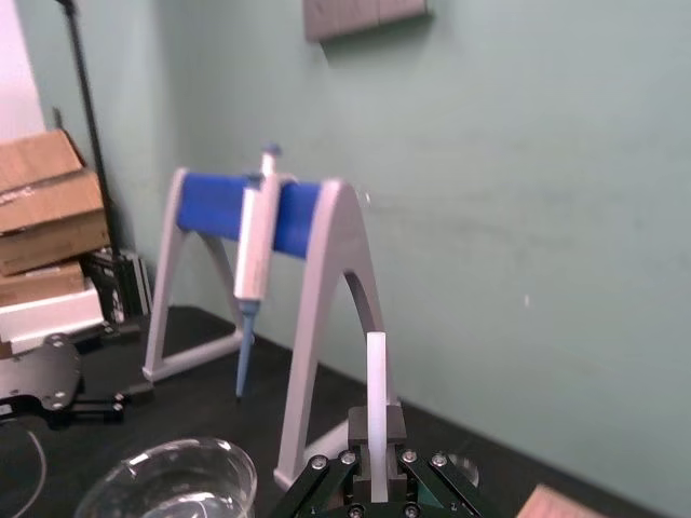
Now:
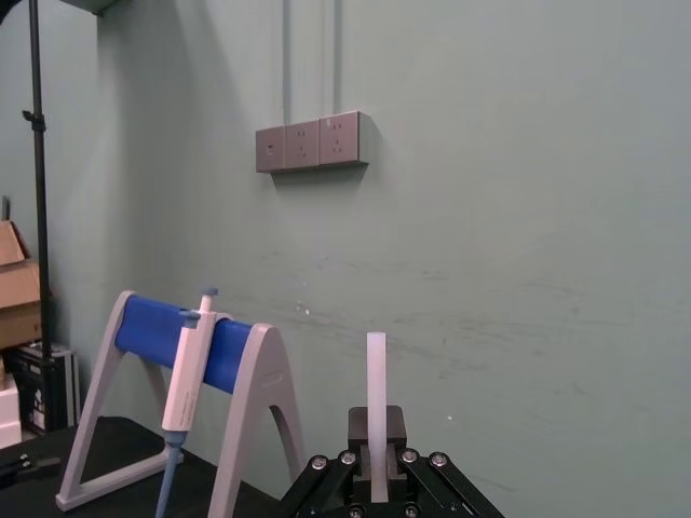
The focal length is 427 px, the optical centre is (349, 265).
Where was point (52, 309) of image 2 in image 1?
[115, 216]
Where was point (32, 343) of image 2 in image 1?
[103, 249]
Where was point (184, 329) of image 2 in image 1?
[247, 191]
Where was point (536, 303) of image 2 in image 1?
[641, 164]
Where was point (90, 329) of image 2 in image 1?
[151, 233]
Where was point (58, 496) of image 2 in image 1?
[144, 369]
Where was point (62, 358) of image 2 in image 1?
[130, 261]
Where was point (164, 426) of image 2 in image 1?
[237, 296]
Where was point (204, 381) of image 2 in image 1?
[274, 248]
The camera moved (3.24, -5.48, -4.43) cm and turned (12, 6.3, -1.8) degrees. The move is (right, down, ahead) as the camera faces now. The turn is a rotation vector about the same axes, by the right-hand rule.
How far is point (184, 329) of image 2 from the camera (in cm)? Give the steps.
Same point in image 1: (247, 191)
Lens distortion: small
With the camera's turn undone = (247, 191) rotated by (-12, -6.3, 1.8) degrees = (199, 276)
Shift in y = 276 - 329 = -53 px
Pixels from centre = 276 - 265 = 11 px
Depth = (focal length * move down - pixels from centre * move ahead) / shift = (427 * (-5.48) - 11 * (-4.43)) / (-53) = (-2339.96 - (-48.73)) / (-53) = -2291.23 / (-53) = 43.2 cm
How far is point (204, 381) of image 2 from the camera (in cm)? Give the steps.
Same point in image 1: (274, 248)
Lens distortion: small
With the camera's turn undone = (274, 248) rotated by (-12, -6.3, 1.8) degrees = (222, 336)
Shift in y = 336 - 381 = -45 px
Pixels from centre = 336 - 265 = 71 px
Depth = (focal length * move down - pixels from centre * move ahead) / shift = (427 * (-5.48) - 71 * (-4.43)) / (-45) = (-2339.96 - (-314.53)) / (-45) = -2025.43 / (-45) = 45.0 cm
